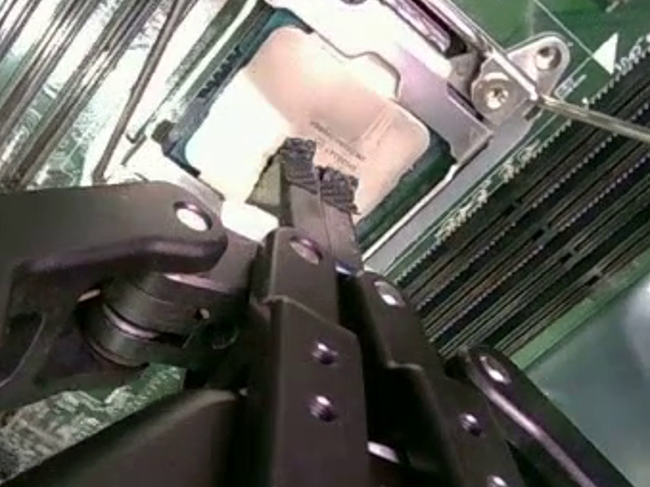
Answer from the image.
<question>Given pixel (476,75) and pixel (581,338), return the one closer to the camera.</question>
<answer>It's pixel (476,75).</answer>
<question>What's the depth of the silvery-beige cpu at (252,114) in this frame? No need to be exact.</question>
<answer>Maybe 16 centimeters.</answer>
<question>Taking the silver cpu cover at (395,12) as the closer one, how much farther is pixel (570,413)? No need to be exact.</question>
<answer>I'd say 4 centimeters.</answer>
